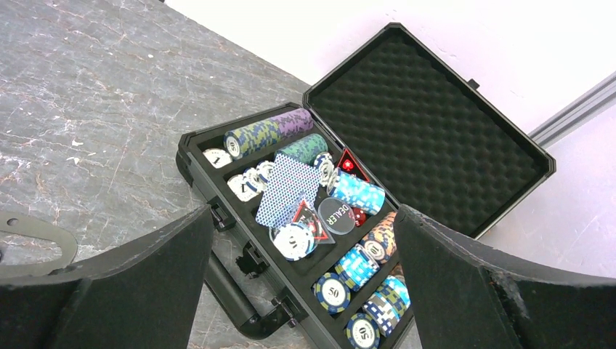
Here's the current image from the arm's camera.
<question>Say the depth of pixel (570, 19). (Unit: millimeters) Number only.</question>
<answer>455</answer>
<question>Guess how far pixel (375, 278) is from the lens. (Unit: millimeters) Number only.</question>
<answer>360</answer>
<question>Tell me whether pixel (186, 27) is closer to the camera than pixel (298, 257).</question>
<answer>nope</answer>
<question>What depth does the camera see pixel (545, 103) at (millimeters)? Number only.</question>
<answer>541</answer>
<question>What's the depth to pixel (558, 181) (millimeters)? Number only.</question>
<answer>509</answer>
<question>Could you estimate how far pixel (183, 49) is from the camera (millimeters)? Number only.</question>
<answer>542</answer>
<question>Calculate the distance from pixel (375, 278) to pixel (570, 19). (Unit: millimeters) Number only.</question>
<answer>471</answer>
